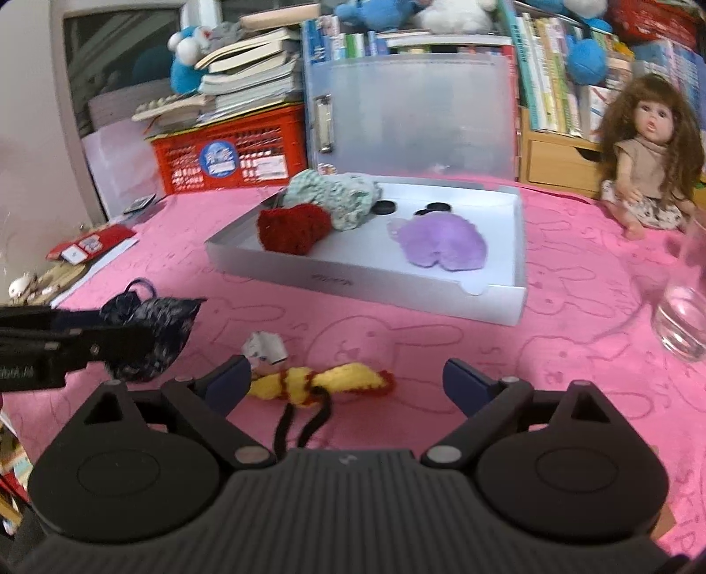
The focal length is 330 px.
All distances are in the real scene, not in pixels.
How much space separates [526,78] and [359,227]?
0.387 meters

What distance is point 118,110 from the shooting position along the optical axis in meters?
0.508

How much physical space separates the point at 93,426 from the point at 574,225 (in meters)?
0.446

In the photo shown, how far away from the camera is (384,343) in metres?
0.221

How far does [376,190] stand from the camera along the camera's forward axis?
396 mm

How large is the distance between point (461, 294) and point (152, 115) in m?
0.659

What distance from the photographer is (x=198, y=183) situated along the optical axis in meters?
0.632

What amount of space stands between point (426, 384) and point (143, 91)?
0.811 meters

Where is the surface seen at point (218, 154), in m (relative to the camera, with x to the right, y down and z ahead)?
(-0.261, -0.253, 0.582)

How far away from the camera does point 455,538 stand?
0.035 m

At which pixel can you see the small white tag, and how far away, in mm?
[263,345], 184 mm

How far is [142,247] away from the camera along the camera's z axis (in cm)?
42.2

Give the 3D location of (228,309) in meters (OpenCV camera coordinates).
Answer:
(-0.105, 0.024, 0.272)

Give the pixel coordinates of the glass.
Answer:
(681, 316)

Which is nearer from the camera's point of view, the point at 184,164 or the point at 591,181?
the point at 591,181

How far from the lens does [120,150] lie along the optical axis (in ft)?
1.743

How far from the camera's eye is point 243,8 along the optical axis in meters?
0.623

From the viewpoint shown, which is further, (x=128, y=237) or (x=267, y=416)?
(x=128, y=237)

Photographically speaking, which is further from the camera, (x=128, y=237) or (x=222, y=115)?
(x=222, y=115)
